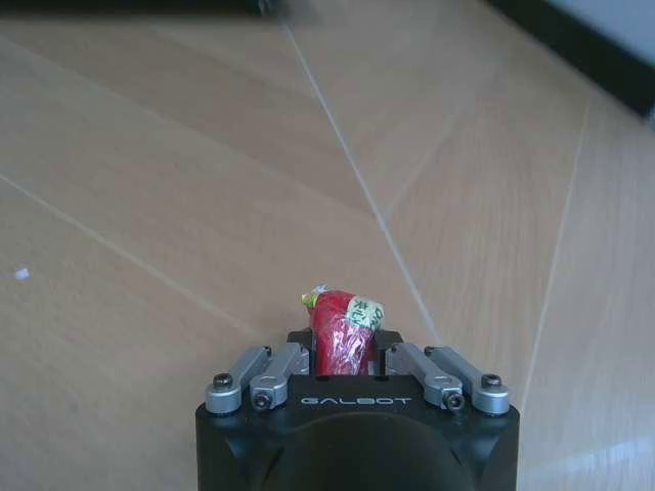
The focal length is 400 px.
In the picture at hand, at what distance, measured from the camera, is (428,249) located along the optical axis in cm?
32.6

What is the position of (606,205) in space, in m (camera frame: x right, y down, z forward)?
(0.288, -0.044, 0.401)

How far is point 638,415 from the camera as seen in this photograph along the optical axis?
0.839 feet

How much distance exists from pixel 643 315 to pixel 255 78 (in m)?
0.446

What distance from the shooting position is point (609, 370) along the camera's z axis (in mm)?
274

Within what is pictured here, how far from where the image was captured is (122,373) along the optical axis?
0.229 m

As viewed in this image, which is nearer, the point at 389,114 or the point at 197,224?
the point at 197,224

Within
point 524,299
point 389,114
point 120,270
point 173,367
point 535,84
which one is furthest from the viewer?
point 535,84

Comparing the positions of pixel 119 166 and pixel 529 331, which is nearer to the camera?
pixel 529 331

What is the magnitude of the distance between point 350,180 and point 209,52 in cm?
27.6

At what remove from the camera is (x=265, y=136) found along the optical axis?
1.302 ft

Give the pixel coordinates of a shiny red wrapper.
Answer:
[341, 332]

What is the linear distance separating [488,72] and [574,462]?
520mm

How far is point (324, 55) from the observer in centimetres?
53.3

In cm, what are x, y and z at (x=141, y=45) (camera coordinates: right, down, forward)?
(-21.9, -24.8, 48.3)

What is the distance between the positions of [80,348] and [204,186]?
0.519 feet

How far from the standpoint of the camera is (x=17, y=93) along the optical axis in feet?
1.273

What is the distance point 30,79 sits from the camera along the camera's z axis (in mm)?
406
